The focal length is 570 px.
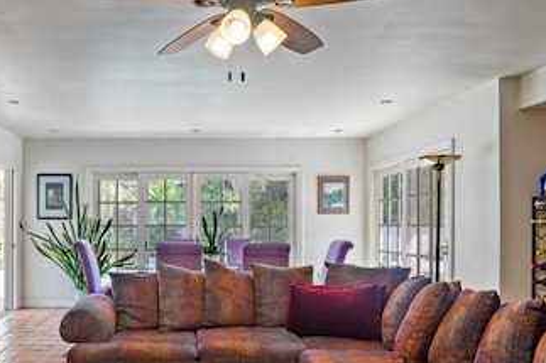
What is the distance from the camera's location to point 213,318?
3816 mm

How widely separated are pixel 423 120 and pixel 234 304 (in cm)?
347

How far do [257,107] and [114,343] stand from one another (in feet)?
10.5

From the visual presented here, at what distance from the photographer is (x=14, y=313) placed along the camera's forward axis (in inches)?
266

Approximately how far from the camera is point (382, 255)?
7901mm

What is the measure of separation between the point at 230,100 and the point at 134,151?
272 cm

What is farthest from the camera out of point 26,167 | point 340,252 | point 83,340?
point 26,167

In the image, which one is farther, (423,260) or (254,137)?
(254,137)

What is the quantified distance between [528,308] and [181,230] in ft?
19.3

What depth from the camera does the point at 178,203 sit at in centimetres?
784

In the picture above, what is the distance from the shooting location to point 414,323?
3.02 metres

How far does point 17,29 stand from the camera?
10.6ft

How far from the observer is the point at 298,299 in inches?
147

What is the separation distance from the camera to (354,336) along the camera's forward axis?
360cm

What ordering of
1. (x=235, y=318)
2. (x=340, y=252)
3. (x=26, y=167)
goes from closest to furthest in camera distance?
1. (x=235, y=318)
2. (x=340, y=252)
3. (x=26, y=167)

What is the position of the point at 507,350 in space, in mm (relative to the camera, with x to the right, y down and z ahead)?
(883, 658, 2346)

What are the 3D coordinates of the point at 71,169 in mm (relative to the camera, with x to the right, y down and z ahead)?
(-2782, -171, 7537)

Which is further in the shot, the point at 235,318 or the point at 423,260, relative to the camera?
the point at 423,260

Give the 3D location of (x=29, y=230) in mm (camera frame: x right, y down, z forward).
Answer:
(-3335, 665, 7325)

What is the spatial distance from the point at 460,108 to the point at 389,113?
1017 mm

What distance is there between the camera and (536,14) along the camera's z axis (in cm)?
351

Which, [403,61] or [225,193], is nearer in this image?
[403,61]

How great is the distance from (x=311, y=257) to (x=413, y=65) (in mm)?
4078
